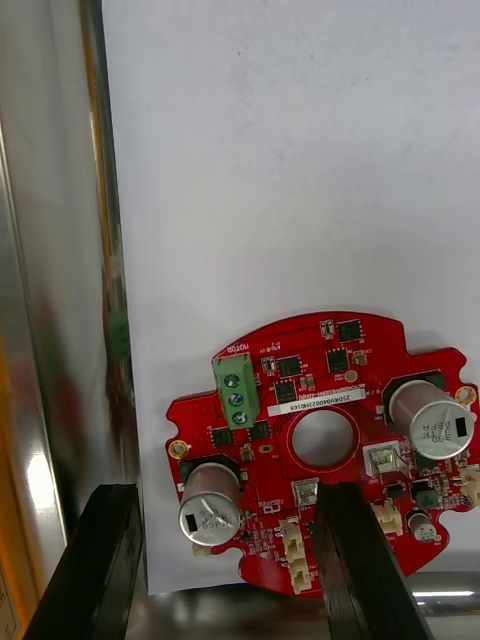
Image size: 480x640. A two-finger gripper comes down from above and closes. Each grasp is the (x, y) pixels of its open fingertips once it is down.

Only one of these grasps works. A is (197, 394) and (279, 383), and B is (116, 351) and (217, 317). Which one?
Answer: A

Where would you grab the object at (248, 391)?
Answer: [[182, 400], [296, 377]]

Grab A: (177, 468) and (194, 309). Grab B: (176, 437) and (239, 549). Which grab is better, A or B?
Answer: B

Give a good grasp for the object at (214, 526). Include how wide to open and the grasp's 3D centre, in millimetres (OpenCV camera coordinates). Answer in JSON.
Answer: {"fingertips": [[146, 484], [277, 501]], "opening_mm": 38, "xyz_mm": [-5, 52, 112]}

